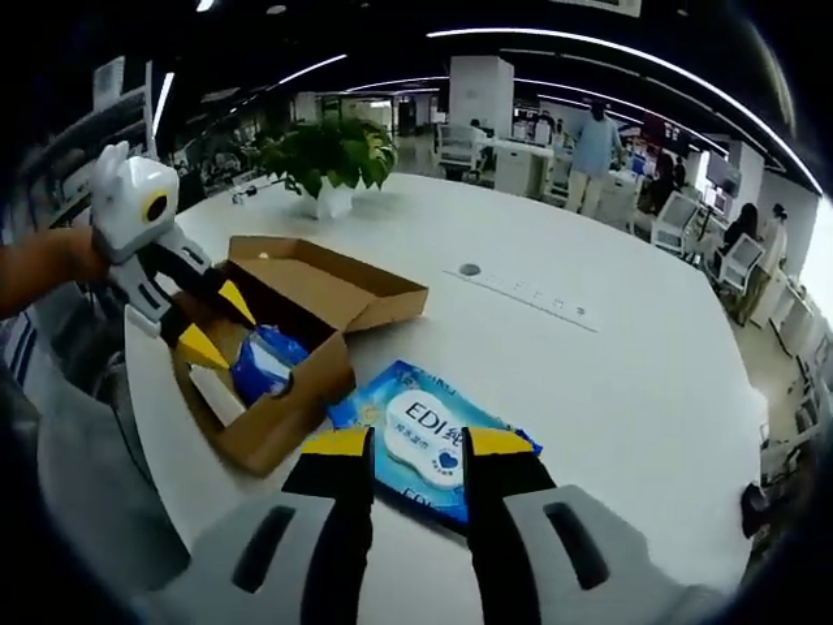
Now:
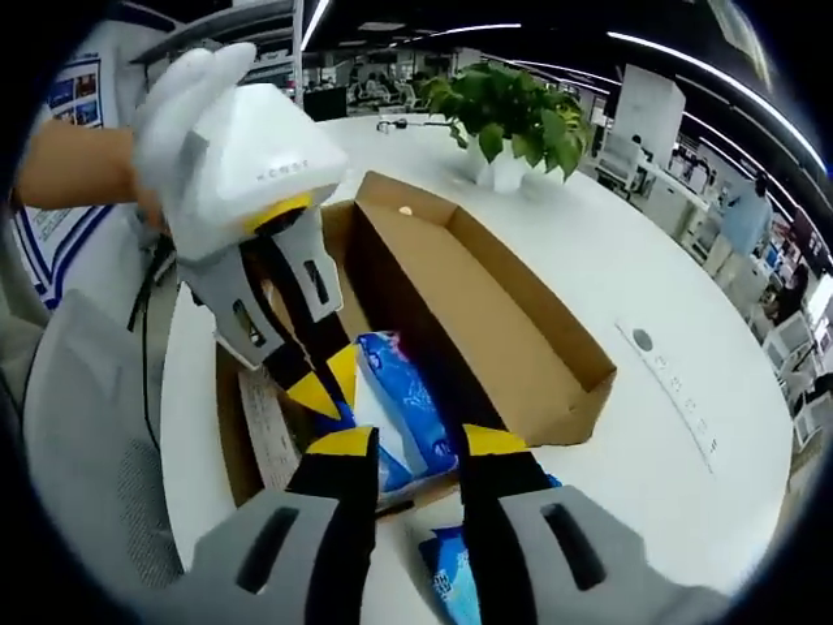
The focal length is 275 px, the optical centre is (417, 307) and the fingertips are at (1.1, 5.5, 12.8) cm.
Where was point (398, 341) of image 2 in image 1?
[277, 327]
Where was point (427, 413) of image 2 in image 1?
[301, 353]
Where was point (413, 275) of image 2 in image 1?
[271, 284]
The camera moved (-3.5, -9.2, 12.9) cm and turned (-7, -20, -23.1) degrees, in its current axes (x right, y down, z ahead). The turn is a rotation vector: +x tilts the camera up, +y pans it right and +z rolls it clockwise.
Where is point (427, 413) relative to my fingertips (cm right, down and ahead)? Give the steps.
In image 1: (301, 353)
Lens distortion: small
Without the rotation = (301, 353) rotated by (7, 20, 23.1) degrees = (400, 291)
Shift in y = 291 - 413 = -122 px
Pixels from centre = 291 - 307 = -16 px
Depth = (focal length × move down - pixels from centre × move ahead) / shift = (275 × (-9.2) - (-16) × 12.9) / (-122) = (-2530 - (-206.4)) / (-122) = -2323.6 / (-122) = 19.0 cm
Right of the camera ≈ 0.7 cm
Down from the camera ≈ 7.7 cm
Offset = (right, down, depth) - fingertips = (0.7, 7.7, 19.0) - (1.1, 5.5, 12.8) = (-0.4, 2.2, 6.2) cm
If I closed now, would that point be between the fingertips? no
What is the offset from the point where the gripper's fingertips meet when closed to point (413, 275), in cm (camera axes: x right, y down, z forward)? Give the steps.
In image 1: (271, 284)
Lens distortion: too large to triangulate
Depth ≈ 21.3 cm
Right of the camera = (x - centre x) × depth / focal length = (413 - 417) × 21.3 / 275 = -0.3 cm
Down from the camera = (y - centre y) × depth / focal length = (275 - 307) × 21.3 / 275 = -2.5 cm
Offset = (right, down, depth) - fingertips = (-0.3, -2.5, 21.3) - (1.1, 5.5, 12.8) = (-1.4, -8.0, 8.5) cm
If I closed now, would that point be between the fingertips? no
